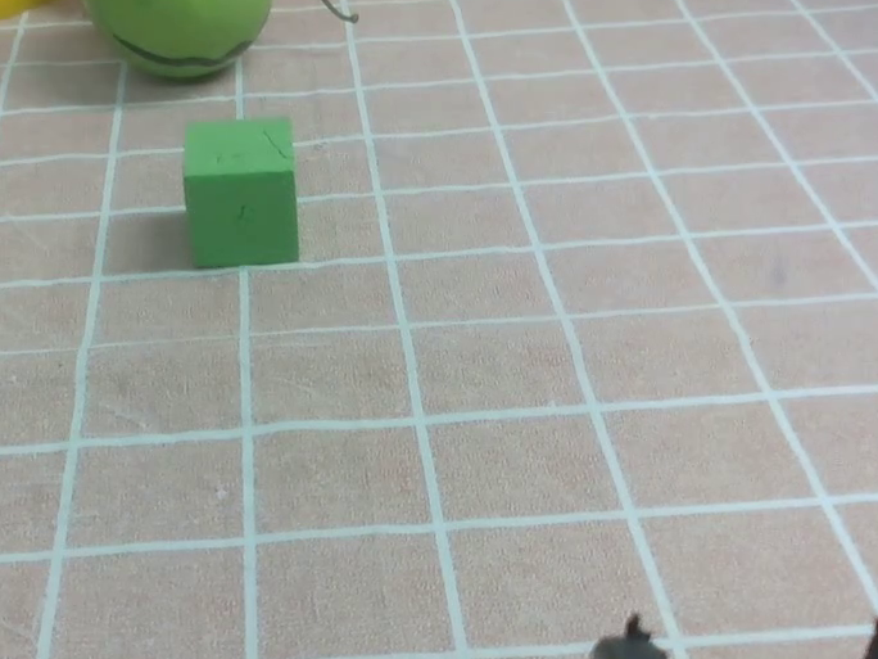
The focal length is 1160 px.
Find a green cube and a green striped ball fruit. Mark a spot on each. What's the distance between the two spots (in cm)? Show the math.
Green cube: at (239, 192), depth ≈ 36.6 cm
Green striped ball fruit: at (176, 9), depth ≈ 44.0 cm
Difference in the image plane ≈ 8.9 cm
Depth difference = 44.0 - 36.6 = 7.4 cm
Straight-line distance = sqrt(difference in the image plane^2 + depth difference^2) = sqrt(8.9^2 + 7.4^2) = 11.6 cm
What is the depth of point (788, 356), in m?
0.340
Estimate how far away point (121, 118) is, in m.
0.459
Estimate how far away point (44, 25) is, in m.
0.523
